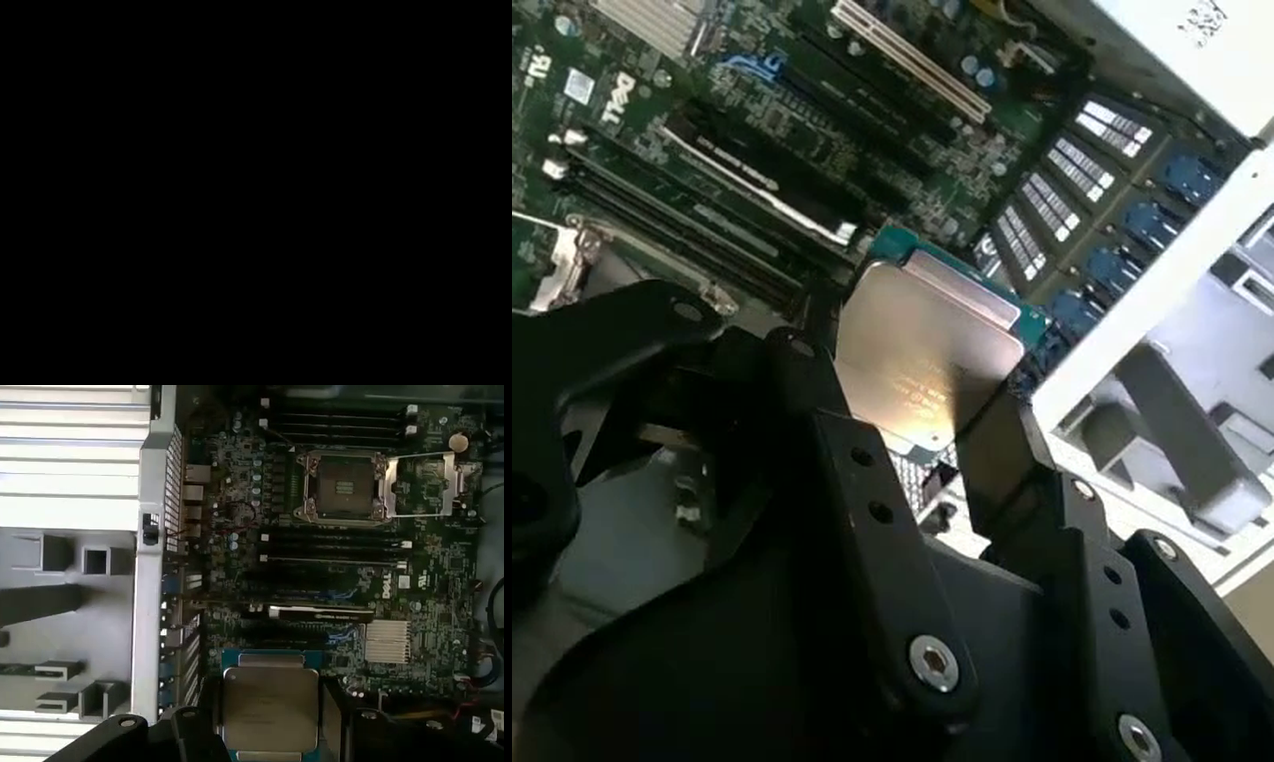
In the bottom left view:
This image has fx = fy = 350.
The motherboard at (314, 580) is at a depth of 14.5 inches.
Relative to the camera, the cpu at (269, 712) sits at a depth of 6.1 inches.
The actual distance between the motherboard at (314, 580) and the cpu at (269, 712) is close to 9.0 inches.
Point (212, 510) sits 14.4 inches from the camera.
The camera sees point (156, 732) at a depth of 4.2 inches.
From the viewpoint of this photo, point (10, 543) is 15.1 inches away.
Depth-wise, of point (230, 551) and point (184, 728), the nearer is point (184, 728).
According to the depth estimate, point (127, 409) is 15.2 inches from the camera.
